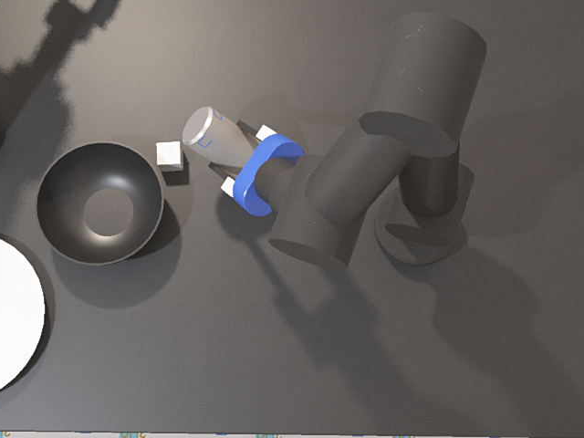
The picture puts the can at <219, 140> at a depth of 1.15 meters.
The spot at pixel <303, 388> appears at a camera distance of 1.21 meters.
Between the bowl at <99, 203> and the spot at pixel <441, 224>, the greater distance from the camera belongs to the bowl at <99, 203>.
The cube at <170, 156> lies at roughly 1.26 meters from the camera.
